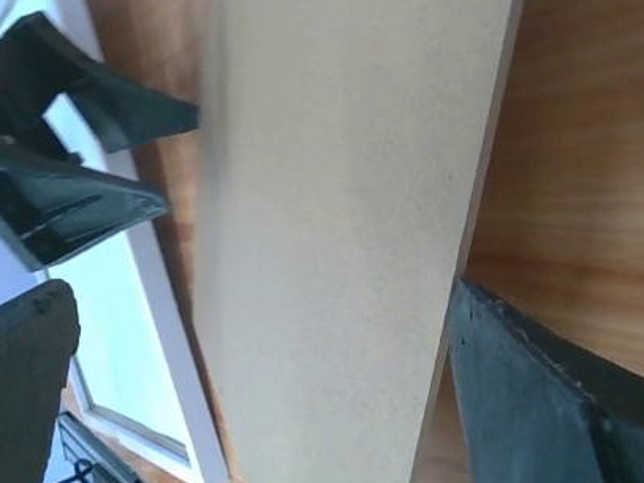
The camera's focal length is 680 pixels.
Does the surface at (x=619, y=458) lie farther from the camera than the surface at (x=223, y=176)? Write 1 for yes and 0 for no.
0

If you measured from the camera, how much farther would the surface at (x=103, y=79) be than the surface at (x=568, y=323)? Tell me briefly.
18.3 cm farther.

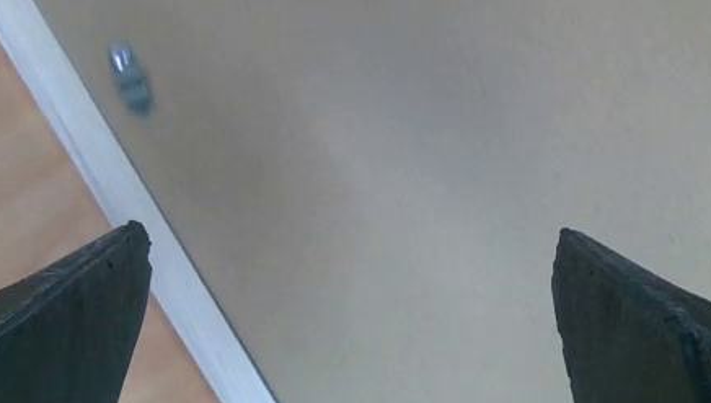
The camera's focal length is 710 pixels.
Does the surface at (x=95, y=252) lie farther from the camera than the surface at (x=237, y=136)? Write 1 for yes and 0 for no.
0

If you measured from the camera, how much farther would the surface at (x=72, y=35) be than the surface at (x=97, y=371)? Tell me briefly.
11.1 cm farther.

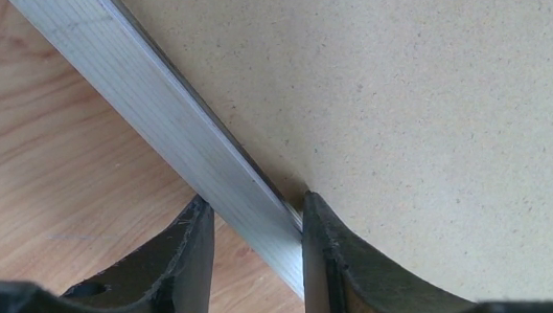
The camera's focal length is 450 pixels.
Does the surface at (x=214, y=283) lie farther from the camera than the surface at (x=527, y=37)? Write 1 for yes and 0 for no.
1

If you measured from the camera, how much farther would the surface at (x=302, y=171) be than the surface at (x=122, y=265)? Tell me briefly.
7.2 cm farther.

